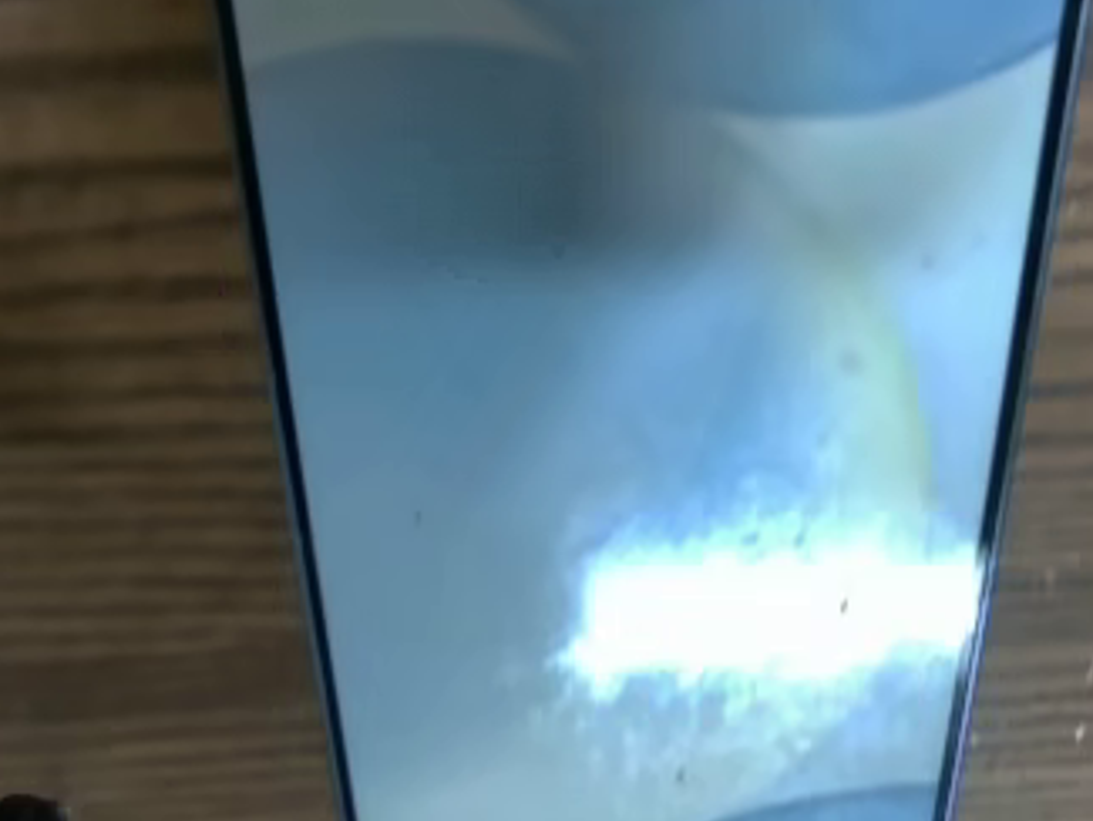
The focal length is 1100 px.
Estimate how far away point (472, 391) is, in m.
0.11
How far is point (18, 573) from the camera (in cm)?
12.9
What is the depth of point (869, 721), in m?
0.12
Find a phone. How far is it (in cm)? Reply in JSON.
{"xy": [650, 102], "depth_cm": 9.4}
